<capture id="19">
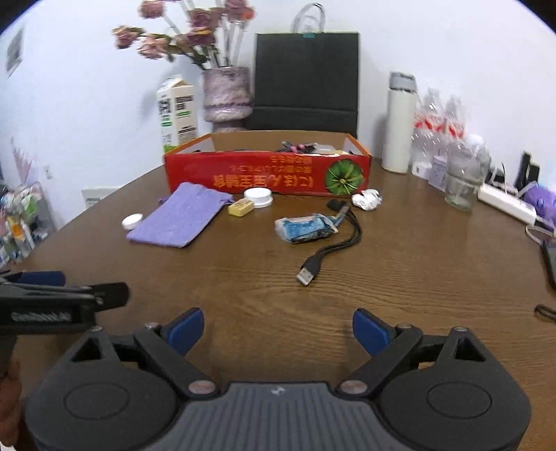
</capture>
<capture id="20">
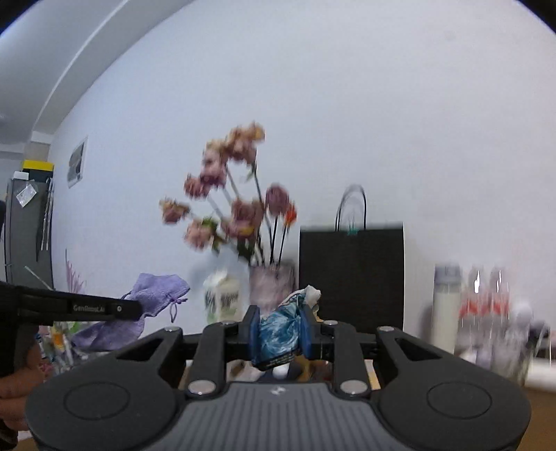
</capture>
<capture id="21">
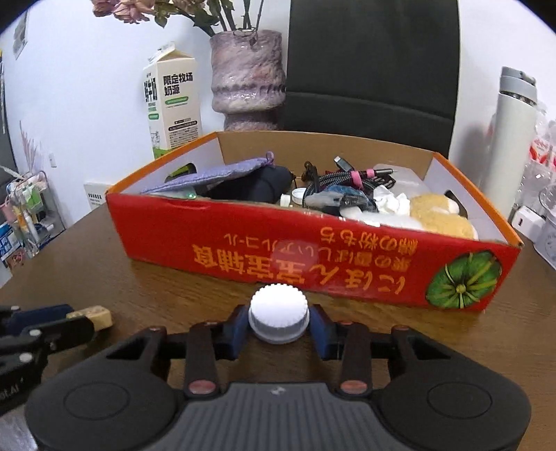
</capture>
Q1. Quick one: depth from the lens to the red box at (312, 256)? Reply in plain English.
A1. The red box at (312, 256) sits about 163 mm away.

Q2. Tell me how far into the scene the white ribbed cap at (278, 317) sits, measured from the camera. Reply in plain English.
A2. Approximately 140 mm.

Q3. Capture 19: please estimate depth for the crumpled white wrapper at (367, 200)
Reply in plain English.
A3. Maybe 348 mm.

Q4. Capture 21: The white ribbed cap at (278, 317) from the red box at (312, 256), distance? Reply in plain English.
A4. 46 mm or so.

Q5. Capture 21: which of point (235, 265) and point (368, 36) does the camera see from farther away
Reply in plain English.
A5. Point (368, 36).

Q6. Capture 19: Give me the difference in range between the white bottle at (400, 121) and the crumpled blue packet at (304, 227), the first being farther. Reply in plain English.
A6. The white bottle at (400, 121) sits 188 mm further back.

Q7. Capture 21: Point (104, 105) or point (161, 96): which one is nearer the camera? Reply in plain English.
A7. Point (161, 96) is closer to the camera.

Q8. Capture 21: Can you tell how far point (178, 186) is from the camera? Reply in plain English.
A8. I'd estimate 197 mm.

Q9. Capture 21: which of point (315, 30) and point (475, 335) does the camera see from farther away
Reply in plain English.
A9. My answer is point (315, 30).

